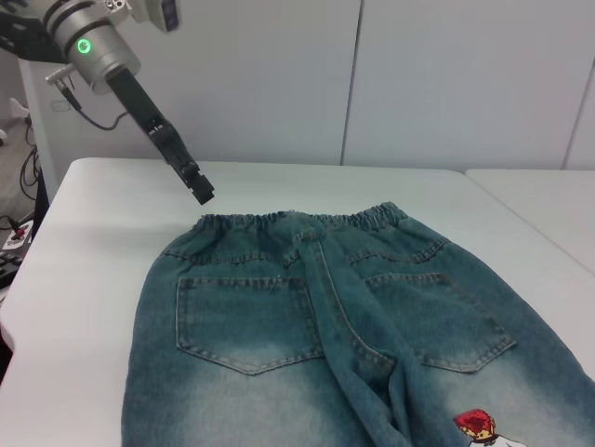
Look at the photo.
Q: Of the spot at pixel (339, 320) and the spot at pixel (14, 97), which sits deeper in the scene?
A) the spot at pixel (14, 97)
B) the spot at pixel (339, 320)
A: A)
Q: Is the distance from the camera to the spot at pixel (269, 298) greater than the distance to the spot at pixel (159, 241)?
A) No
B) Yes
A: A)
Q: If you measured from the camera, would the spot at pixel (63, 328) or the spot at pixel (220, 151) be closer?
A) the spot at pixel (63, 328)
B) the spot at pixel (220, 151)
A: A)
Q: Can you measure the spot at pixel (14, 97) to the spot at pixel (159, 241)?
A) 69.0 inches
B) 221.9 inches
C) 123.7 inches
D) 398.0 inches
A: C)
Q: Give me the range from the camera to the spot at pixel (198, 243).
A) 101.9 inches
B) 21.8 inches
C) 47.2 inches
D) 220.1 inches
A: B)
